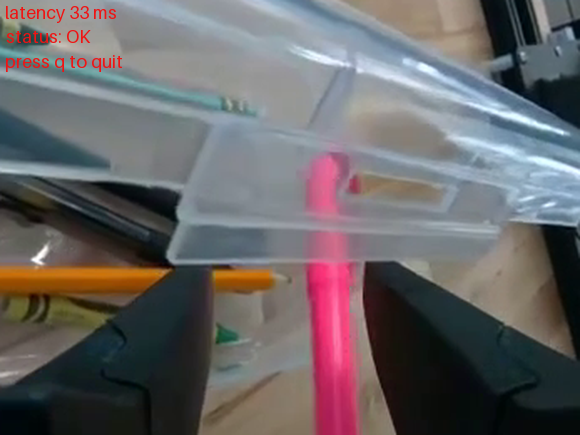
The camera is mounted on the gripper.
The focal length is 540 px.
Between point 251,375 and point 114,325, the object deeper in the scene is point 251,375.
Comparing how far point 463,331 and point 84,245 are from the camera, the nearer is point 463,331.
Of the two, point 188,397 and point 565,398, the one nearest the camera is point 565,398.
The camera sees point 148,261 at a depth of 19 centimeters.
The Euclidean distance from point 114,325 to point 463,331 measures 5 centimeters.
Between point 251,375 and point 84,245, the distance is 9 centimeters.
